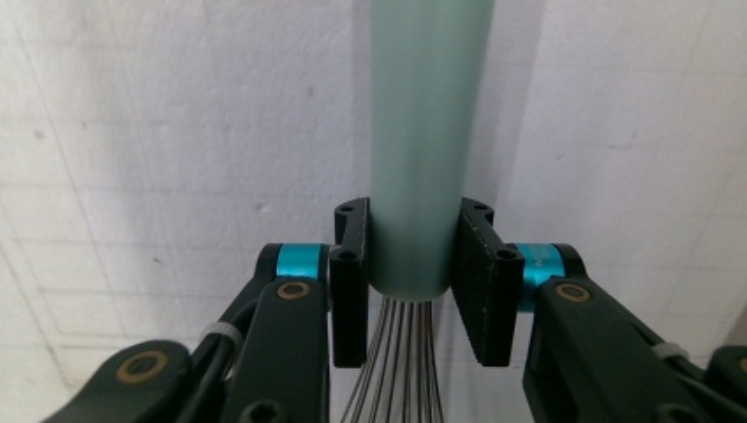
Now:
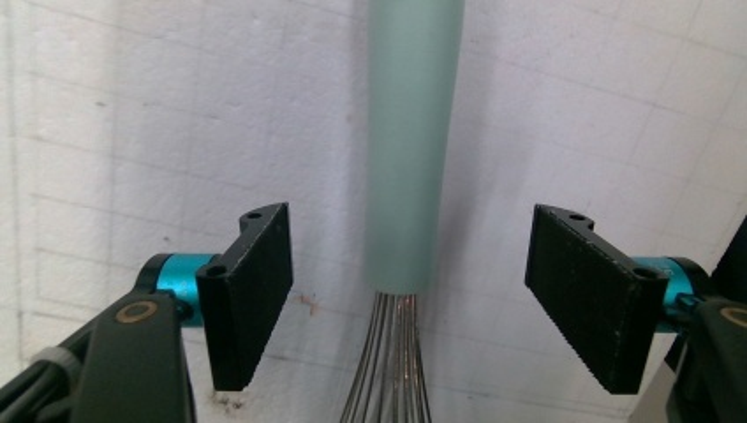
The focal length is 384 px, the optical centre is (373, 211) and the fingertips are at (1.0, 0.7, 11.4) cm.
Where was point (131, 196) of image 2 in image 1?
[106, 223]
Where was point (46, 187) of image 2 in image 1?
[24, 230]
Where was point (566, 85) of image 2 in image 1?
out of view
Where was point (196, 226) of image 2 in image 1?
[181, 242]
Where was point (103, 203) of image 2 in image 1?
[82, 235]
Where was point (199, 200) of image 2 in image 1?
[176, 215]
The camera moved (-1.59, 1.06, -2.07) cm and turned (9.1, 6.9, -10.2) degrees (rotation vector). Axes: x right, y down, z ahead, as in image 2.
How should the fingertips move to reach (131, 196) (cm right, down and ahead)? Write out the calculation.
Same point in image 1: (106, 223)
Lens distortion: small
Corrected for the turn = (106, 223) rotated by (-9.1, -6.9, 10.2) degrees = (25, 231)
Disparity in x = 25 − 131 = -106 px
Pixels from centre = 25 − 373 = -348 px
Depth = (focal length × move right − pixels from centre × move ahead) ÷ disparity = (384 × (-1.59) − (-348) × (-2.07)) ÷ (-106) = (-610.56 − 720.36) ÷ (-106) = -1330.92 ÷ (-106) = 12.6 cm
Right of the camera = (x − centre x) × depth ÷ focal length = (131 − 373) × 12.6 ÷ 384 = -7.9 cm
Down from the camera = (y − centre y) × depth ÷ focal length = (196 − 211) × 12.6 ÷ 384 = -0.5 cm
From the fingertips = (right, down, depth) − fingertips = (-7.9, -0.5, 12.6) − (1.0, 0.7, 11.4) = (-8.9, -1.2, 1.2) cm
Would the fingertips close on that exact spot? no
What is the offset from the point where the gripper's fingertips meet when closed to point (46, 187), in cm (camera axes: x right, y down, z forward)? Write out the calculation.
Same point in image 1: (24, 230)
Lens distortion: small
Corrected for the turn = (24, 230) rotated by (-9.1, -6.9, 10.2) degrees = (-78, 222)
Disparity in x = -78 − 46 = -124 px
Pixels from centre = -78 − 373 = -451 px
Depth = (focal length × move right − pixels from centre × move ahead) ÷ disparity = (384 × (-1.59) − (-451) × (-2.07)) ÷ (-124) = (-610.56 − 933.57) ÷ (-124) = -1544.13 ÷ (-124) = 12.5 cm
Right of the camera = (x − centre x) × depth ÷ focal length = (46 − 373) × 12.5 ÷ 384 = -10.6 cm
Down from the camera = (y − centre y) × depth ÷ focal length = (187 − 211) × 12.5 ÷ 384 = -0.8 cm
From the fingertips = (right, down, depth) − fingertips = (-10.6, -0.8, 12.5) − (1.0, 0.7, 11.4) = (-11.6, -1.5, 1.1) cm
Would the fingertips close on that exact spot? no
